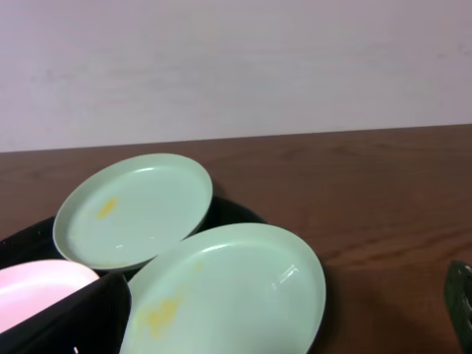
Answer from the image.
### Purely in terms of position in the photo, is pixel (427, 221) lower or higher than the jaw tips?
higher

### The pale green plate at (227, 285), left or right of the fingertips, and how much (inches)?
1.9 inches left

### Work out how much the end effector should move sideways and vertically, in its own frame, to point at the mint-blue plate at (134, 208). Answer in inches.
7.1 inches left, 5.1 inches down

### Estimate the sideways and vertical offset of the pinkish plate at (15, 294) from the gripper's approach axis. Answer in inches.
10.0 inches left, 6.3 inches down

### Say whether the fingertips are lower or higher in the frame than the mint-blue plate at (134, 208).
lower

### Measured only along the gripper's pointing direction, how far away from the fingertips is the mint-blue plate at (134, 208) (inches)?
10.6 inches

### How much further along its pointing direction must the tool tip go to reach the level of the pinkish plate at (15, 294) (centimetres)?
15.6 centimetres

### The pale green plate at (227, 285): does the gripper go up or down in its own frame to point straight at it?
down

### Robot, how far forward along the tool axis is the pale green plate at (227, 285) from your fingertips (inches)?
6.1 inches

